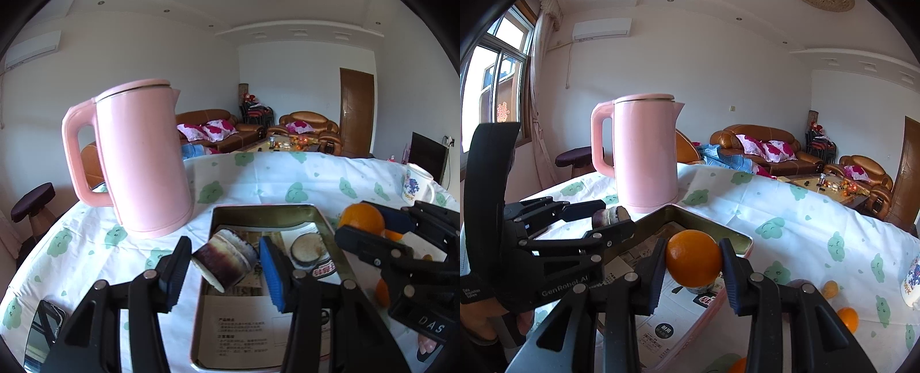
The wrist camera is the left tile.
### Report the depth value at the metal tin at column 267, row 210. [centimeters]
I'd estimate 23.7 centimeters.

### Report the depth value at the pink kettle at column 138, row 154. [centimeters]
I'd estimate 20.5 centimeters.

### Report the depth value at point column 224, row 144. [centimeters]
I'd estimate 237.2 centimeters.

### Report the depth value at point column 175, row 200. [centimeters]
I'd estimate 26.4 centimeters.

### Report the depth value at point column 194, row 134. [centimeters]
I'd estimate 224.4 centimeters.

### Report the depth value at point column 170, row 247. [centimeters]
I'd estimate 23.4 centimeters.

